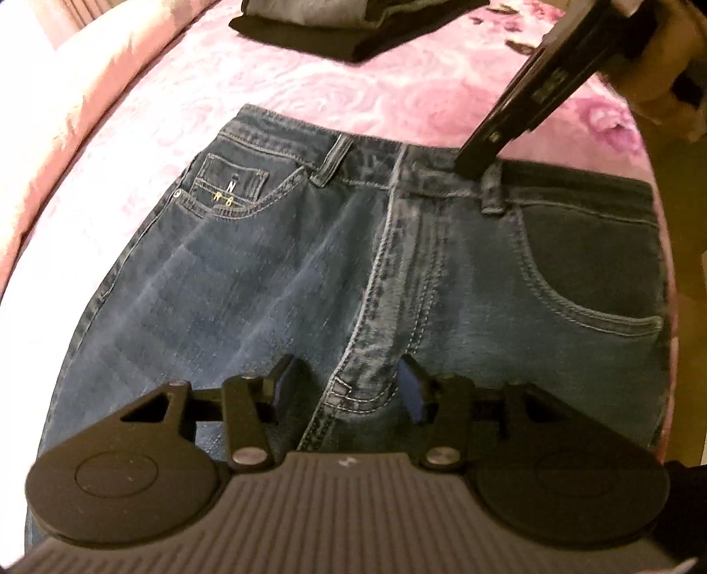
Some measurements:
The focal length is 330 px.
Give me the depth of the surface at (106, 279). I'd say 0.23 meters.
So how far away from us is the surface at (277, 166) in this picture? It's about 0.22 meters away.
Which object lies further away from the lens, the surface at (215, 346) or the surface at (86, 277)? That would be the surface at (86, 277).
Which is at less depth: the surface at (271, 119) or the surface at (295, 62)? Should be the surface at (271, 119).
From this vantage point, how far off is the surface at (116, 420)? I'd estimate 0.06 meters.
